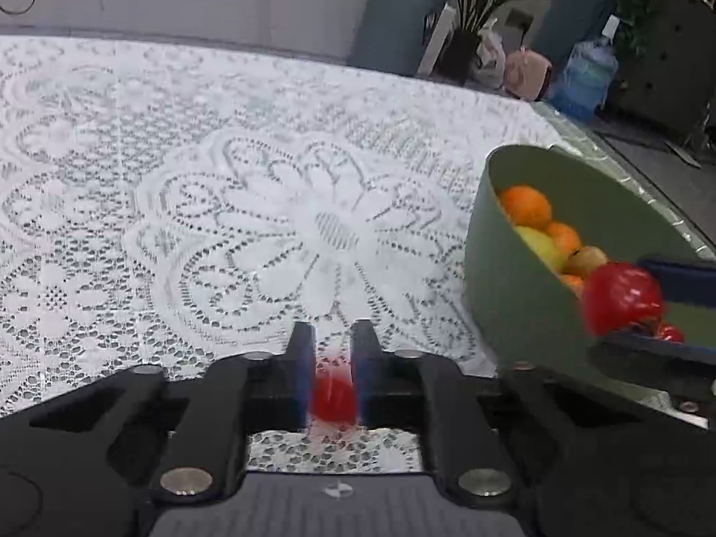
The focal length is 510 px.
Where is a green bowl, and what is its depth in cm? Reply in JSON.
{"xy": [511, 295], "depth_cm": 24.7}
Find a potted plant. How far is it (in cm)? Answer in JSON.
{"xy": [479, 8], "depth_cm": 202.5}
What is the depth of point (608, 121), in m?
2.644
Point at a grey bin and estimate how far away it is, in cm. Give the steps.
Location: (399, 19)
Endpoints: (364, 12), (428, 38)
Apparent size = √((428 - 364)² + (38 - 12)²) = 69 px
Actual size ≈ 23.9 cm
Depth = focal length · actual size / apparent size = 510 · 23.9 / 69 = 176.7 cm
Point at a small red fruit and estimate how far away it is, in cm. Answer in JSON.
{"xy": [333, 394], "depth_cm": 20.5}
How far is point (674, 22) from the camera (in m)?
2.355
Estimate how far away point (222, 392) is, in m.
0.089
